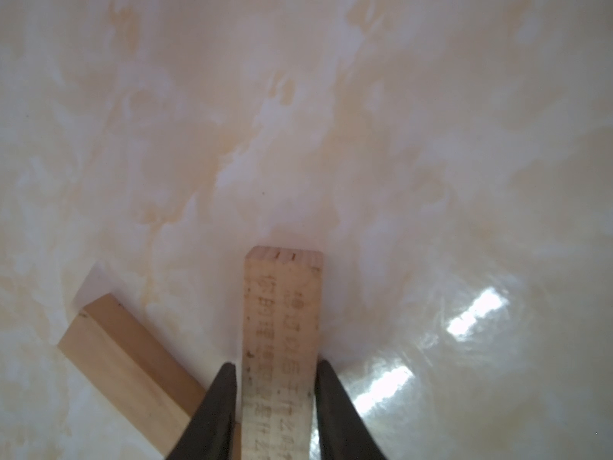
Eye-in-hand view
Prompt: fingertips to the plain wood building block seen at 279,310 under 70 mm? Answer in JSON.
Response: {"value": true}

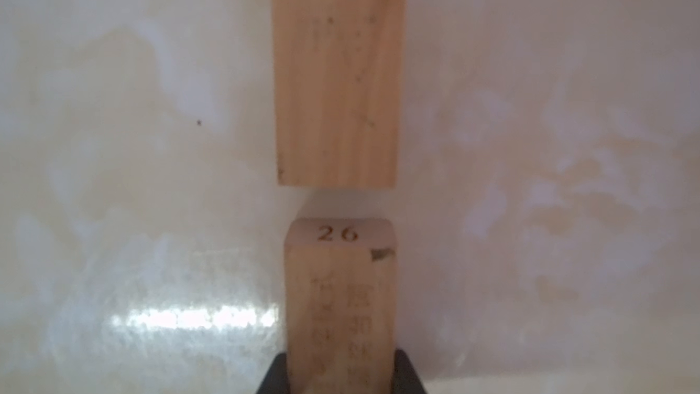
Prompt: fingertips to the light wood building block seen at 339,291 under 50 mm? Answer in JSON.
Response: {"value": true}

